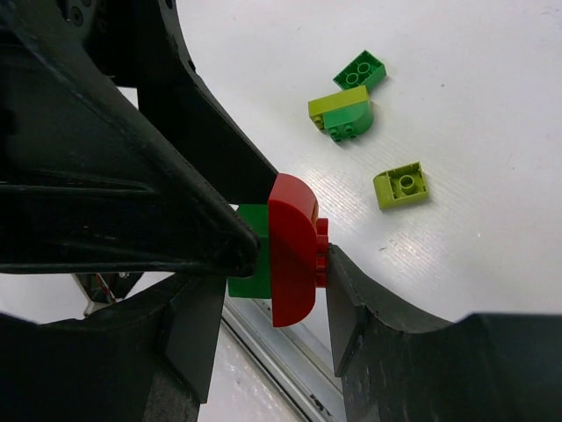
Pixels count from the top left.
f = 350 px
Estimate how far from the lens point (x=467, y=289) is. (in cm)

29.6 cm

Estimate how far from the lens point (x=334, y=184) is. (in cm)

37.2 cm

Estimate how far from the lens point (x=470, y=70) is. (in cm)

34.3 cm

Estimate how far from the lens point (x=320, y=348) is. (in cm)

33.8 cm

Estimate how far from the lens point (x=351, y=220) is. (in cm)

35.4 cm

